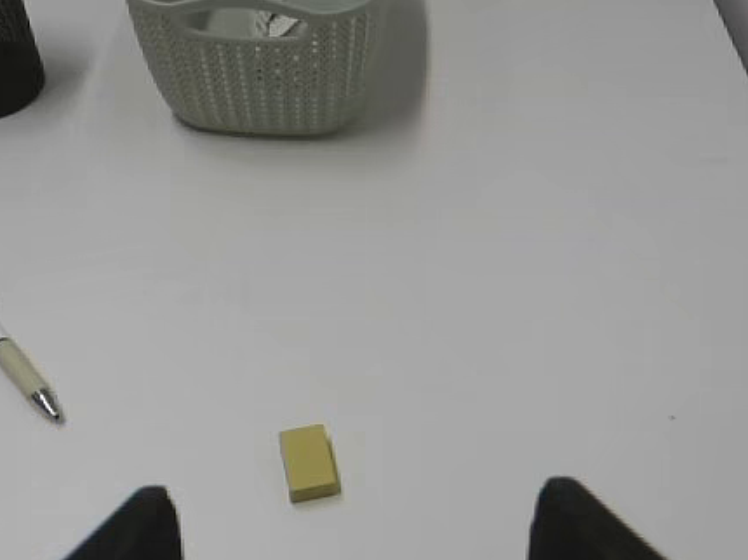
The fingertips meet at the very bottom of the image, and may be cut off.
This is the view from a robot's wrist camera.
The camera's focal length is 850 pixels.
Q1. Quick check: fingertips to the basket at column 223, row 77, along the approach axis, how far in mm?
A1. 414

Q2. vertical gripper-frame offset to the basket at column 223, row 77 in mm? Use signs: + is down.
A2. -24

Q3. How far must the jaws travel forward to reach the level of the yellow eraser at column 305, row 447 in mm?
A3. 232

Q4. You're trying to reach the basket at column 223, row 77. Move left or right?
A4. left

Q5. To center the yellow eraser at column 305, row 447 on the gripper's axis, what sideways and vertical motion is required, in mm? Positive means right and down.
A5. (-21, 115)

